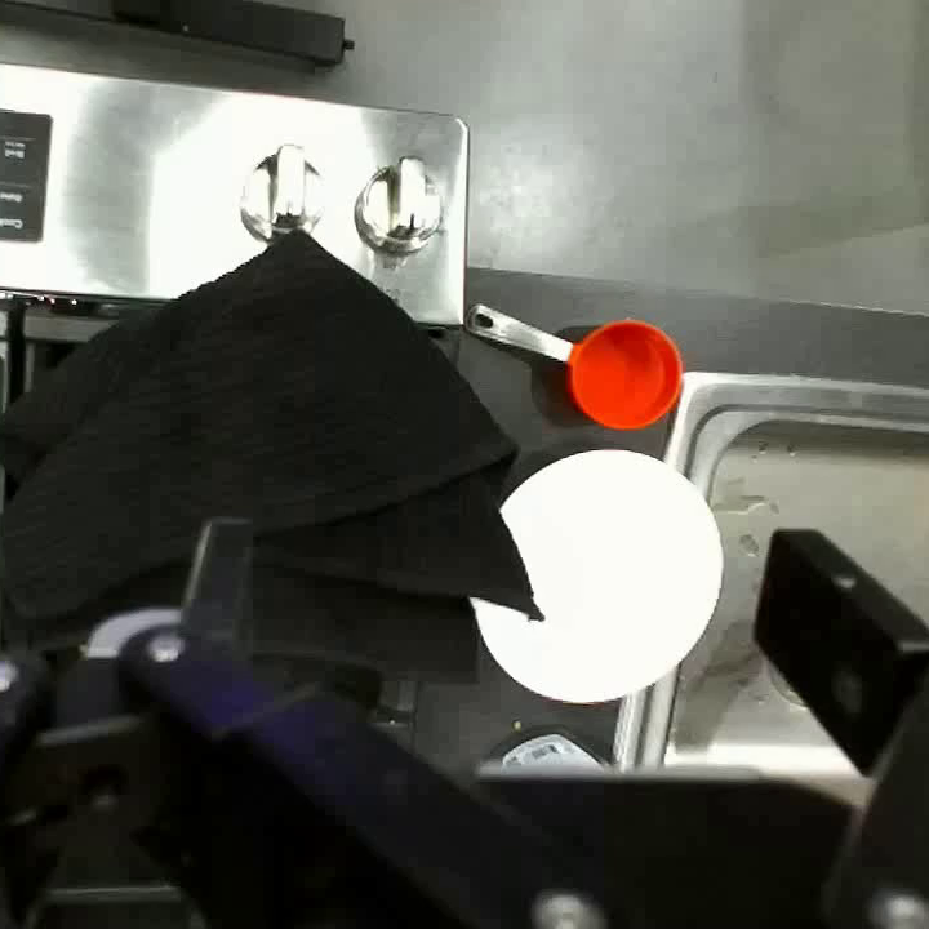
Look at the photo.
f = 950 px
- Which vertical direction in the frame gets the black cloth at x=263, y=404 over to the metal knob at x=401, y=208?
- up
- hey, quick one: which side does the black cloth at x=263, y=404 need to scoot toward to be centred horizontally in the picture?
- right
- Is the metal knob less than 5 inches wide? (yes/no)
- yes
